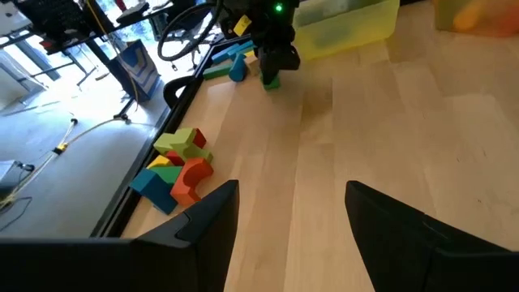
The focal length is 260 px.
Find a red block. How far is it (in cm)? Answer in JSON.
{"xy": [197, 169], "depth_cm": 36.9}
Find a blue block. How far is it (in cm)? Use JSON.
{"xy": [148, 185], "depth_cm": 32.7}
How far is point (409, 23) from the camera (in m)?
0.471
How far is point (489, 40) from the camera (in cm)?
37.3
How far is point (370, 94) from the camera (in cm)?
38.2
